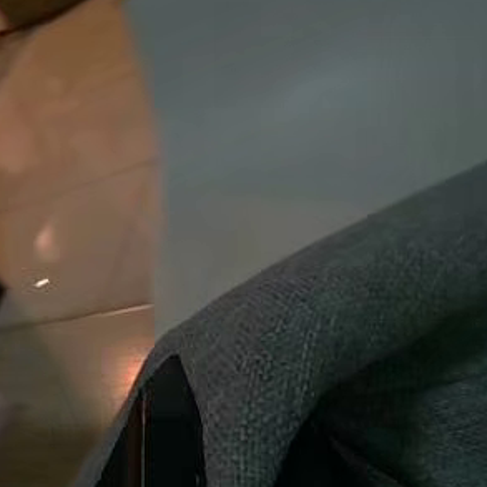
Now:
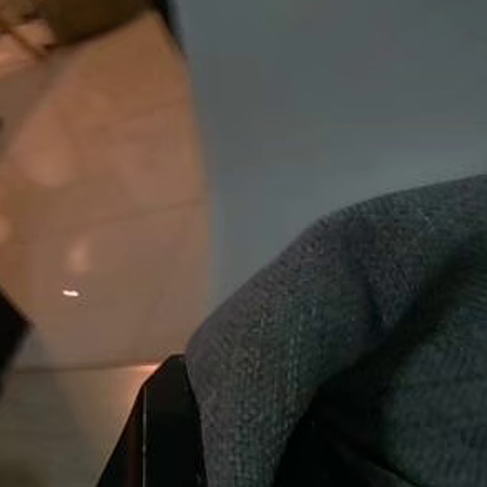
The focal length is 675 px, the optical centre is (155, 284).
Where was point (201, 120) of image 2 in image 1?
[145, 55]
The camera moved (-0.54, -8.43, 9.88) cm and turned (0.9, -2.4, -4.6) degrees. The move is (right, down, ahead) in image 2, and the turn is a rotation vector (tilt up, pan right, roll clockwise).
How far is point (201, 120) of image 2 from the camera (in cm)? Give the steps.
In image 1: (145, 55)
Lens distortion: small
Corrected for the turn = (145, 55) rotated by (-0.9, 2.4, 4.6) degrees = (191, 68)
Disparity in y = 68 - 120 = -52 px
Pixels from centre = 68 - 284 = -216 px
Depth = (focal length * move down - pixels from centre * move ahead) / disparity = (675 * (-8.43) - (-216) * 9.88) / (-52) = (-5690.25 - (-2134.08)) / (-52) = -3556.17 / (-52) = 68.4 cm
